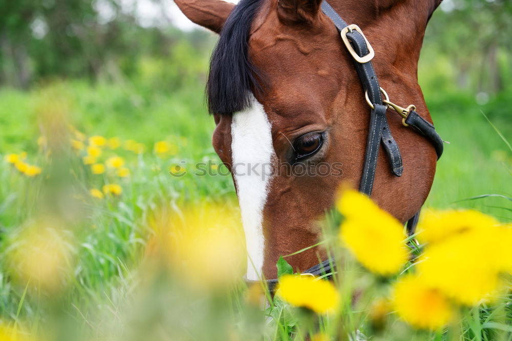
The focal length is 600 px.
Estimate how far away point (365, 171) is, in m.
0.903
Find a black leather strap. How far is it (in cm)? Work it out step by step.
Pixel: (372, 148)
Edges: (366, 193), (379, 105)
Size in pixels = sqrt((379 - 366)^2 + (193 - 105)^2) = 89 px
True size ≈ 13.5 cm
Distance from the camera = focal length * true size / size in pixels = 600 * 13.5 / 89 = 91.0 cm
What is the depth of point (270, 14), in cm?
92.5
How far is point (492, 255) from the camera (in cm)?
49.4
